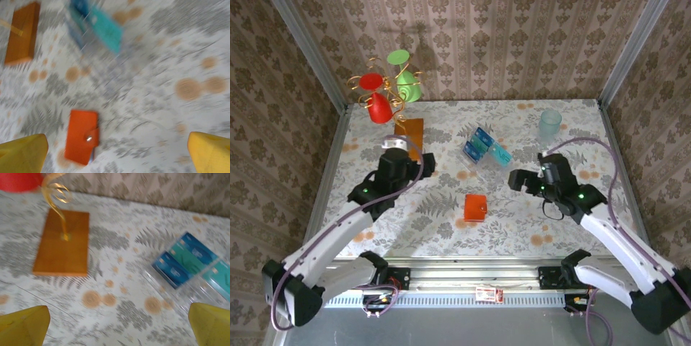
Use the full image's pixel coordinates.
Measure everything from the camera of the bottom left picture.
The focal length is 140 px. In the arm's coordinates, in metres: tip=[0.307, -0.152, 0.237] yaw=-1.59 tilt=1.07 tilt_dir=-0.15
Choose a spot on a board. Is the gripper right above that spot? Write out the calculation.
Board: pixel (62, 243)
Going straight down, the gripper lands at: (91, 340)
Gap right in the picture ≈ -0.095 m
Gap up in the picture ≈ 0.211 m
Picture right, in the arm's axes = (cos(yaw), sin(yaw)) = (cos(-1.59), sin(-1.59)) = (-0.019, -1.000)
Picture up, in the arm's axes = (-sin(yaw), cos(yaw)) = (1.000, -0.019)
Move = gap right × picture right + gap up × picture up = -0.095 × (-0.019, -1.000) + 0.211 × (1.000, -0.019) = (0.213, 0.091) m
Target = tip + move = (0.307, -0.152) + (0.213, 0.091) = (0.520, -0.061) m
Distance to move = √(0.213² + 0.091²) = 0.232 m
Lined up (within 0.02 m)? 0.232 ≥ 0.02, so no
